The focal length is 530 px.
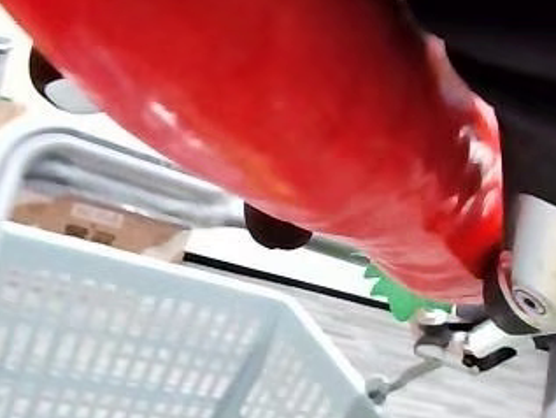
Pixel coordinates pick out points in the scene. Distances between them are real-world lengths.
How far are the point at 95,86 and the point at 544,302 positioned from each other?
0.128 m

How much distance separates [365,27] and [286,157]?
2.9 centimetres

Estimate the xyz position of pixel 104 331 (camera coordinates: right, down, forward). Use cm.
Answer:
(-13.1, 9.2, 39.5)

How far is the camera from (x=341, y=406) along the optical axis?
382mm

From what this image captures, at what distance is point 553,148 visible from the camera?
0.284 ft

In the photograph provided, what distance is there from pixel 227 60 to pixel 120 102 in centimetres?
2.3

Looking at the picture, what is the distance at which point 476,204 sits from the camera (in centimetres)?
15.4

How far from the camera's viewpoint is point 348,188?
0.121 meters

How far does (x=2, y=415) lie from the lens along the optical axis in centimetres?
38.6

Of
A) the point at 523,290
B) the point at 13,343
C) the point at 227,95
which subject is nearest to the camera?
the point at 227,95

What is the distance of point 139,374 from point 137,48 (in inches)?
15.06

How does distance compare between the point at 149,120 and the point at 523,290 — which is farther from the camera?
the point at 523,290

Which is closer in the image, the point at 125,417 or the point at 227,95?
the point at 227,95

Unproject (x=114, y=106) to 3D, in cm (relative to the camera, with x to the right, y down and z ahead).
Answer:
(-3.2, -2.0, 10.1)

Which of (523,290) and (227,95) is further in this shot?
(523,290)

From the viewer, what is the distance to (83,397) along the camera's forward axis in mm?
410

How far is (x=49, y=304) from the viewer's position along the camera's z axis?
0.367 m

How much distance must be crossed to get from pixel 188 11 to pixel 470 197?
9.9cm

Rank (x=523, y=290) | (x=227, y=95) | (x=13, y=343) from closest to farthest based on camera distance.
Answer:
(x=227, y=95), (x=523, y=290), (x=13, y=343)

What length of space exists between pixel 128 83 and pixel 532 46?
0.210 ft

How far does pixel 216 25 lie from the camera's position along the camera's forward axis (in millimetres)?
87

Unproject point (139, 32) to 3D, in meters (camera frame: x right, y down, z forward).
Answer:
(-0.023, -0.029, 0.086)

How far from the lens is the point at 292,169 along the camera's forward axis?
0.111 m
